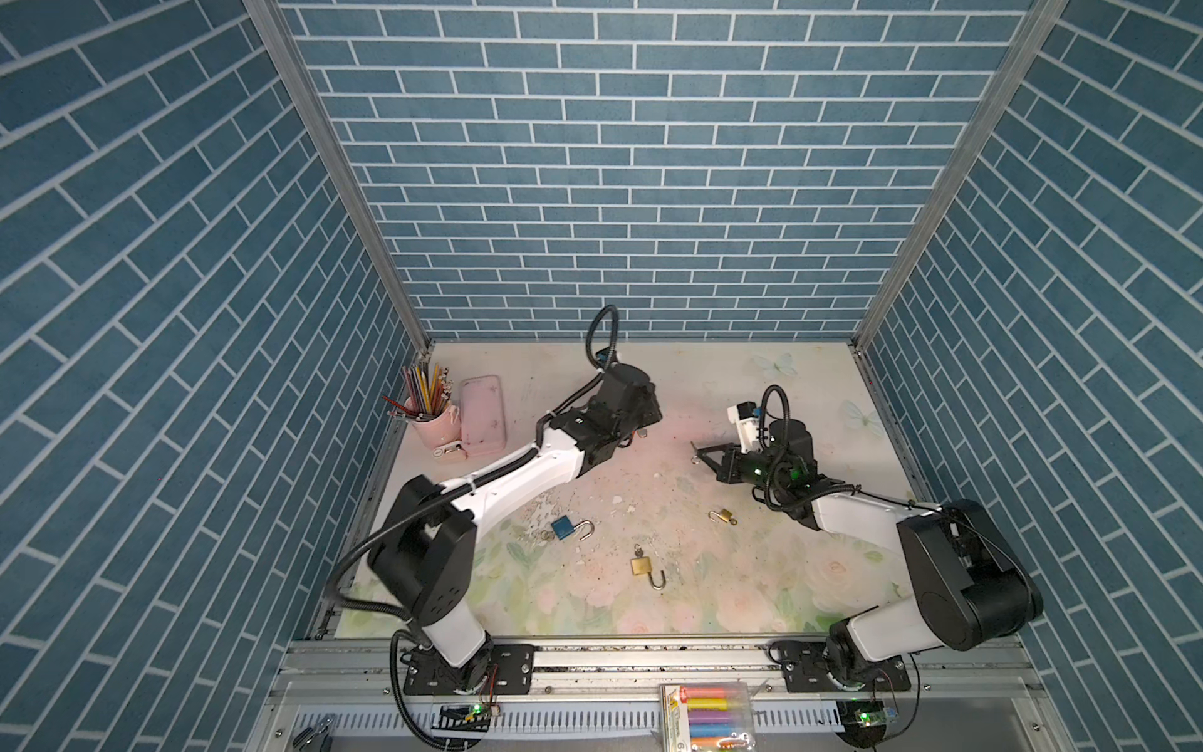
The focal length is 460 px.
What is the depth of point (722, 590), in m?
0.84
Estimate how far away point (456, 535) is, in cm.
43.5
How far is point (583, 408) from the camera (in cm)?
67.1
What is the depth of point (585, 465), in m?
0.62
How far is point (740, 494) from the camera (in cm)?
96.2
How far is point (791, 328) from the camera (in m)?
1.24
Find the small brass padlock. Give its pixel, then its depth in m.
(723, 514), 0.926 m
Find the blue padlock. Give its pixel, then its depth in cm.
(562, 527), 89.4 cm
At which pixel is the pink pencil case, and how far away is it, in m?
(480, 396), 1.100 m
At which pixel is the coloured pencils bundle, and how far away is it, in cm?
(427, 393), 97.1 cm
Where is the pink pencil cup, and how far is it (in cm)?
(443, 429), 98.5 cm
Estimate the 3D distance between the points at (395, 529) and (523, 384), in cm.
73.1
